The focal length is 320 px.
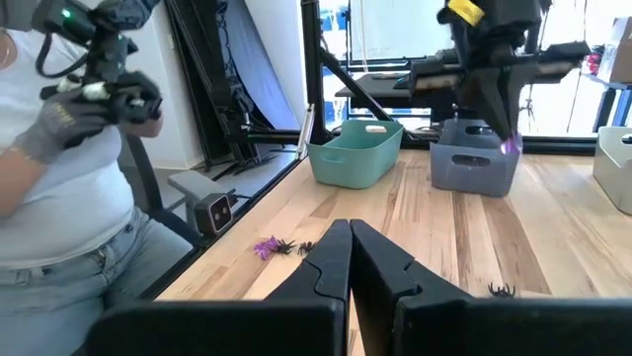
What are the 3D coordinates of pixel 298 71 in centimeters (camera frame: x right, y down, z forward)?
(-24.9, -116.0, 349.0)

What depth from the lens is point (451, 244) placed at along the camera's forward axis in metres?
0.410

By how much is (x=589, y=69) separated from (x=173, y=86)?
10.539 ft

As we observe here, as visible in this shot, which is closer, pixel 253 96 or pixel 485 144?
pixel 485 144

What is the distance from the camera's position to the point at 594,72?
85.01 inches

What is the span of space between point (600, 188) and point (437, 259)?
357 millimetres

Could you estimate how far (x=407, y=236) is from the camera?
43.3cm

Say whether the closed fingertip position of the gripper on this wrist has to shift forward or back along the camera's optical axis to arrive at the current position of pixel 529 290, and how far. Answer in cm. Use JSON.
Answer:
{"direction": "forward", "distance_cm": 22.1}

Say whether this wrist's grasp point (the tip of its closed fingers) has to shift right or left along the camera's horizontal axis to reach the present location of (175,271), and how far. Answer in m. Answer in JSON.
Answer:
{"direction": "left", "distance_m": 0.189}

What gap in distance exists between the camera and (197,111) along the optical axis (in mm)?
2991

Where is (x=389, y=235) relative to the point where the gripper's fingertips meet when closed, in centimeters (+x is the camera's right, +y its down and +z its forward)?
(8.2, 5.9, 32.8)

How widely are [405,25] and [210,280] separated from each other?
9.910ft

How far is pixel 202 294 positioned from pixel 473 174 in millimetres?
431

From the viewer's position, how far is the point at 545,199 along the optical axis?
50.0 centimetres

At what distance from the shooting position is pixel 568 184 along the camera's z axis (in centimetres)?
54.2

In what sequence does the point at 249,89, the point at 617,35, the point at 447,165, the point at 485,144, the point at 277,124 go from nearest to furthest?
the point at 447,165, the point at 485,144, the point at 617,35, the point at 249,89, the point at 277,124

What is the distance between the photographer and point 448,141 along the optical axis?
0.657 m

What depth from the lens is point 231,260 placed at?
1.332ft

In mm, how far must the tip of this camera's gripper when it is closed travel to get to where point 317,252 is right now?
33

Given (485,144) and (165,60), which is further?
(165,60)

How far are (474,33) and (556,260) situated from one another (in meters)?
0.276

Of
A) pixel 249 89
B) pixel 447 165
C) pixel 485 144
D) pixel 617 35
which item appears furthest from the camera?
pixel 249 89

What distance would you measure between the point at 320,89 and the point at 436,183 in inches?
14.49

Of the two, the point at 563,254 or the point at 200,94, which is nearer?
the point at 563,254

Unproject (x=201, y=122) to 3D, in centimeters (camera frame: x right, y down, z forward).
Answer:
(-112.8, -53.1, 302.2)

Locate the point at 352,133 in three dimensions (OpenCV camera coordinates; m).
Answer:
(0.063, -0.095, 0.671)

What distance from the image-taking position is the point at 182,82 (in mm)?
2906
